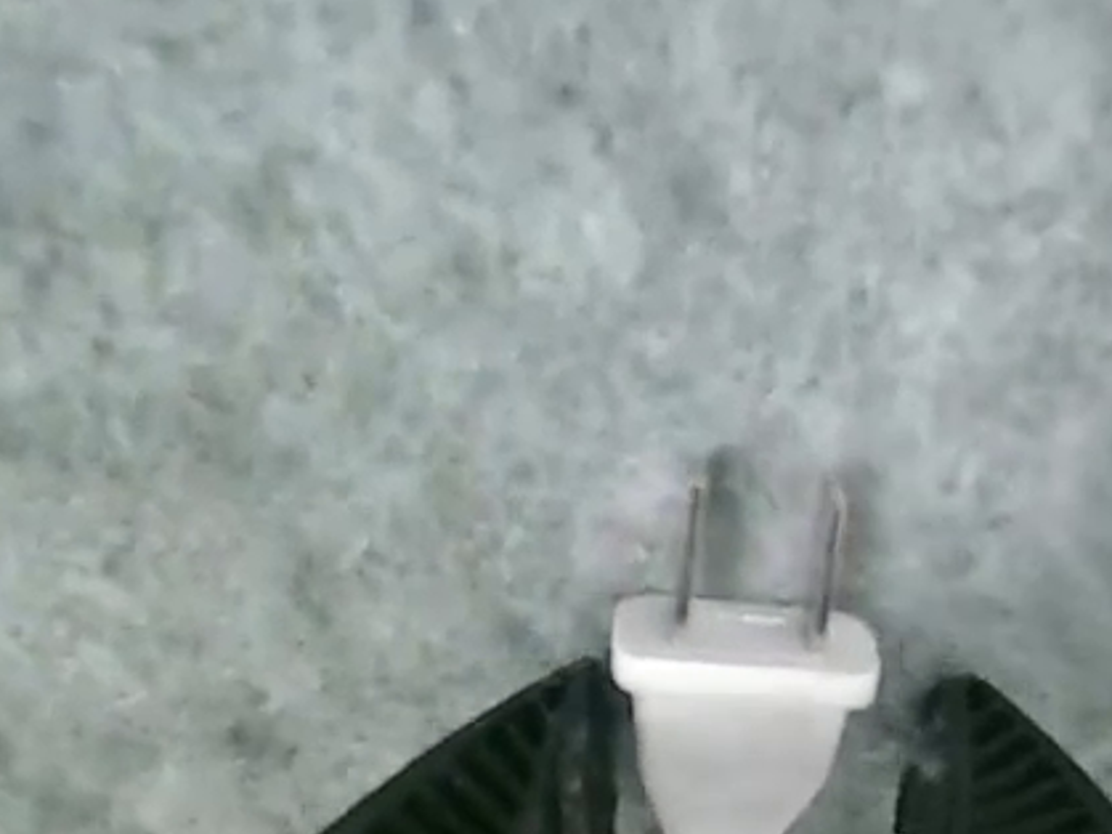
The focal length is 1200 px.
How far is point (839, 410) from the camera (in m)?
0.112
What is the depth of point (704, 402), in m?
0.111
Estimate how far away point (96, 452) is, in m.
0.109
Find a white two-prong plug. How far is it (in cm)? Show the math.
Location: (744, 689)
Edge pixels: (638, 746), (848, 713)
Apparent size = sqrt((848 - 638)^2 + (746 - 713)^2) = 213 px
True size: about 1.9 cm
Distance = focal length * true size / apparent size = 1200 * 1.9 / 213 = 10.7 cm
